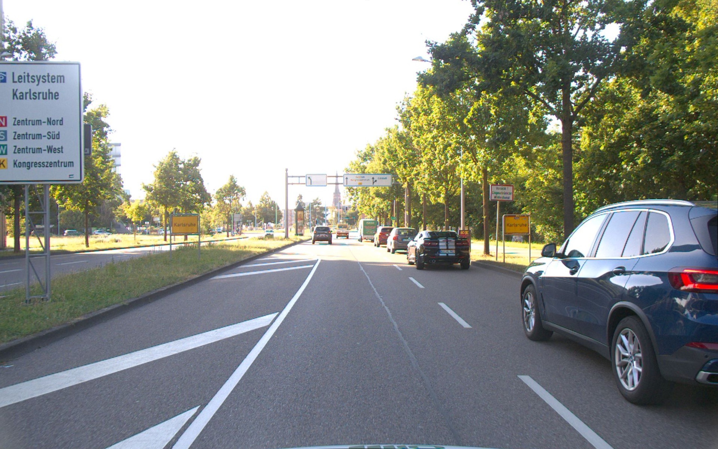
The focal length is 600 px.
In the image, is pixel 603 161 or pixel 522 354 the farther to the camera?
pixel 603 161

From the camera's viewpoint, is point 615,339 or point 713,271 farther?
point 615,339

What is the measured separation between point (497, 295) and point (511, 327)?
4231 millimetres

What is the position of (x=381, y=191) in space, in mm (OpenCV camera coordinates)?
(1840, -3003, 64919)

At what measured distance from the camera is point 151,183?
2573 inches

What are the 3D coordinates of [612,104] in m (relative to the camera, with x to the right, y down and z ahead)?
(8.15, -3.65, 19.87)

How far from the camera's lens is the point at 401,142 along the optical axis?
46.7 meters

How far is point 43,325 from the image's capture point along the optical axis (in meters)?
7.95

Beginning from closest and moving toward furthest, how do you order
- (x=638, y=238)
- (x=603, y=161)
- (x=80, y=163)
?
1. (x=638, y=238)
2. (x=80, y=163)
3. (x=603, y=161)

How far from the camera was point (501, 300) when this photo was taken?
1258 cm

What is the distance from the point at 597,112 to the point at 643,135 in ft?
24.4

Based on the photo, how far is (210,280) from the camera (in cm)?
1682

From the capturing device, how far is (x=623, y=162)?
27.9 m

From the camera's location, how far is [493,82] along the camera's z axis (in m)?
19.0

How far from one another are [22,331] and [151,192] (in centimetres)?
6114

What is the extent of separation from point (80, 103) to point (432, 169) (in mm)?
28388

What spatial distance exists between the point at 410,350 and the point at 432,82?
1311 centimetres

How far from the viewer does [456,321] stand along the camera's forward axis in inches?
383

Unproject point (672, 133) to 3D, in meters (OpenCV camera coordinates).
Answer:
(13.20, -3.56, 25.93)

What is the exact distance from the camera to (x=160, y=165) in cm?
6621

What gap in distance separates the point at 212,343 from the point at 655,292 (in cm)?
537

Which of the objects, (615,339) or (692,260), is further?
(615,339)

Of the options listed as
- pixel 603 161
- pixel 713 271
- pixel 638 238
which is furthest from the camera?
pixel 603 161
